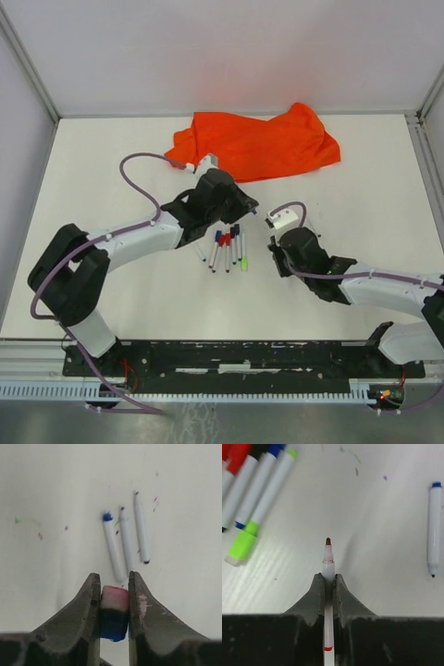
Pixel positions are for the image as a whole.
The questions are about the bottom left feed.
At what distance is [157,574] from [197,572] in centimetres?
10.4

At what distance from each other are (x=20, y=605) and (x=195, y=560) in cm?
28.2

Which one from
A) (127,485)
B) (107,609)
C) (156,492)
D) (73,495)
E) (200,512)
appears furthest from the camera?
(200,512)

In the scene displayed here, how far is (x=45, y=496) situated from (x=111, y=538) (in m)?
0.09

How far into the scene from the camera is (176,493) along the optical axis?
379 millimetres

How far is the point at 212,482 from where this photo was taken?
440mm

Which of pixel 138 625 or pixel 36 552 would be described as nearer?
pixel 138 625

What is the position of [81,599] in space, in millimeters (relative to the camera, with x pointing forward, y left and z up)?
(106, 10, -15)

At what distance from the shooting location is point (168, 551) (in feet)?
1.28

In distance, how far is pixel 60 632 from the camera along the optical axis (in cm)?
7.8

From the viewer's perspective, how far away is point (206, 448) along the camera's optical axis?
409 mm

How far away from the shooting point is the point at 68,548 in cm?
27.4

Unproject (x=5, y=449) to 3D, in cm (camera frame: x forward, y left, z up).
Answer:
(21.5, 7.6, 7.5)

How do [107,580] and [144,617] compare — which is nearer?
[144,617]

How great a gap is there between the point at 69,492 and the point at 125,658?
0.21m

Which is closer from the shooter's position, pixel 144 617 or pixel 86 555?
pixel 144 617

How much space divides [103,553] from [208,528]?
22.0 centimetres

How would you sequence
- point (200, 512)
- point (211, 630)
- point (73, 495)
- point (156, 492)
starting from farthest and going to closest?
point (211, 630) > point (200, 512) > point (156, 492) > point (73, 495)

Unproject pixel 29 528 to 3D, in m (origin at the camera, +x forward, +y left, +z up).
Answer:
(0.242, 0.065, 0.021)

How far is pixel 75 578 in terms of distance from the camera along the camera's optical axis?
0.29 m

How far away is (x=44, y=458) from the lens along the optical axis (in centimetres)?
23.8

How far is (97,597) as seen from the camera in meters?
0.11

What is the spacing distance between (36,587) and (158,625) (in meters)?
0.19
